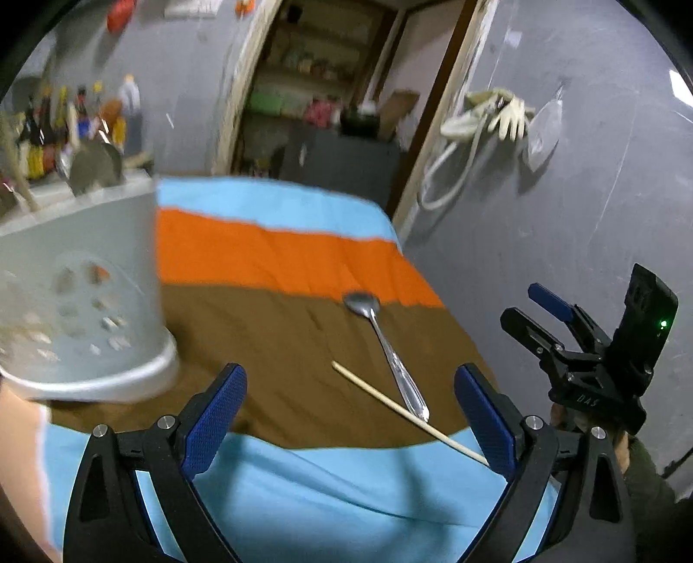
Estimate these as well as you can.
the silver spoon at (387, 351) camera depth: 235 millimetres.
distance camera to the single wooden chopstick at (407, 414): 182 millimetres.
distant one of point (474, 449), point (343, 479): Point (474, 449).
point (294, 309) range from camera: 243 millimetres.
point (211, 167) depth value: 672 millimetres.
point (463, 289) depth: 886 millimetres.
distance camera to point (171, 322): 181 millimetres.
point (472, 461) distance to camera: 163 millimetres.
